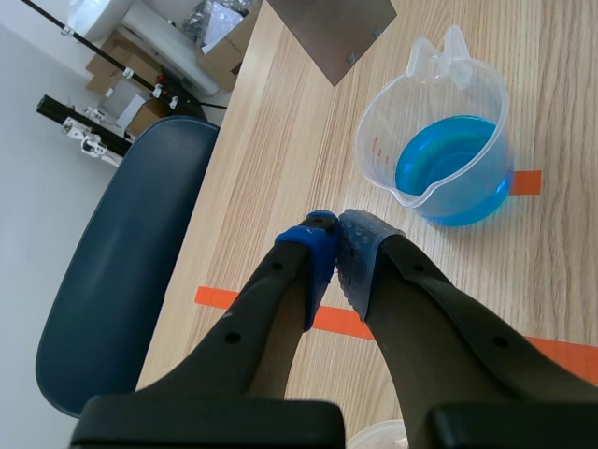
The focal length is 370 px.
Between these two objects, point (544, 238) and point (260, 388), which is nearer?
point (260, 388)

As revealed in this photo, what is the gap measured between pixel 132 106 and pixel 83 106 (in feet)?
0.821

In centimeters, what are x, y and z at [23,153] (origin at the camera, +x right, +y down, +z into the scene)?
(-117.6, -32.7, 153.5)

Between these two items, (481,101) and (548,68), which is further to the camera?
(548,68)

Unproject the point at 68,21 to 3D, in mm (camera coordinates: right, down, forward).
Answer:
(-1244, -1115, 1936)

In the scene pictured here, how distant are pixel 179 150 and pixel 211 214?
0.434 ft

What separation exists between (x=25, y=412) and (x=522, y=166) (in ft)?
4.595

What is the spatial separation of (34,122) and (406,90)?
1.965 metres

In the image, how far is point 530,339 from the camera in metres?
0.218

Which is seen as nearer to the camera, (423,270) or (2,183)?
(423,270)

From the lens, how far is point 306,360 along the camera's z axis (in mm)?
307

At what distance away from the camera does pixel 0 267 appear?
48.89 inches

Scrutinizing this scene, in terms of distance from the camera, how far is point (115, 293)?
50.1cm

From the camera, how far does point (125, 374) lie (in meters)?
0.486

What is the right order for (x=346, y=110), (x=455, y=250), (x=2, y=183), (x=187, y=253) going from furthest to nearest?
1. (x=2, y=183)
2. (x=187, y=253)
3. (x=346, y=110)
4. (x=455, y=250)

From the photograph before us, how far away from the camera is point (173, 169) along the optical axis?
0.537m

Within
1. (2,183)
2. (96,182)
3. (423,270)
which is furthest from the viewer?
(96,182)

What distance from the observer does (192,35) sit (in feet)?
7.056

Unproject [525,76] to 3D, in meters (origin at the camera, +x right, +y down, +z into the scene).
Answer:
(0.174, -0.121, 0.283)

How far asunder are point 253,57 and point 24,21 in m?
2.110

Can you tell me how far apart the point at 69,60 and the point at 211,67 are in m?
0.818

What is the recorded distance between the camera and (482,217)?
0.253 m

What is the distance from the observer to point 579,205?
229 millimetres
